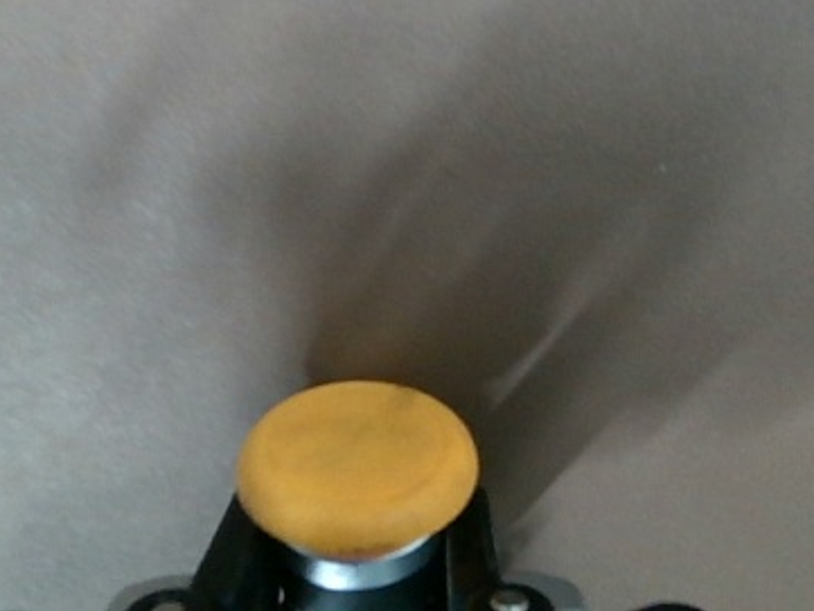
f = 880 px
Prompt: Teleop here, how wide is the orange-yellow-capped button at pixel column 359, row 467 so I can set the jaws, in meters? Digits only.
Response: 0.038

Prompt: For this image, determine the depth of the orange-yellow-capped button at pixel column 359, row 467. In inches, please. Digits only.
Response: 5.3

